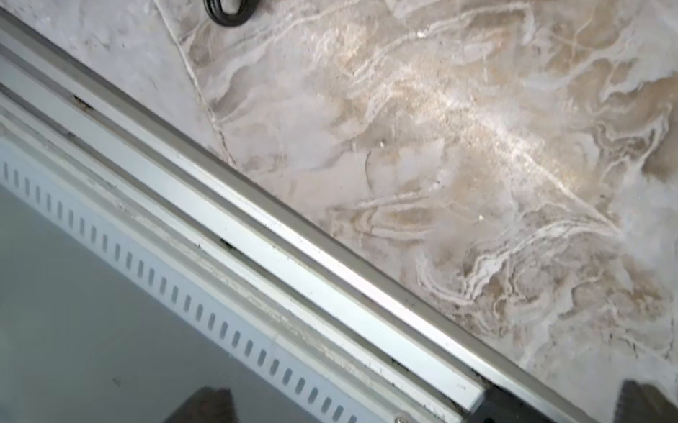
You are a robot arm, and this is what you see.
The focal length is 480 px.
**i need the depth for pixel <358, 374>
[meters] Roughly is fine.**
0.33 meters.

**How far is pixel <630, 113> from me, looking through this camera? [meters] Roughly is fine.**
0.18 meters.

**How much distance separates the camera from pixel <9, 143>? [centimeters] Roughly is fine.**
40 centimeters.

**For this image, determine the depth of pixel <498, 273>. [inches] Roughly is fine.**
10 inches.

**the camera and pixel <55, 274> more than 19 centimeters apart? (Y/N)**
Y.

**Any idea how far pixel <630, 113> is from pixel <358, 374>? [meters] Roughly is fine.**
0.23 meters.

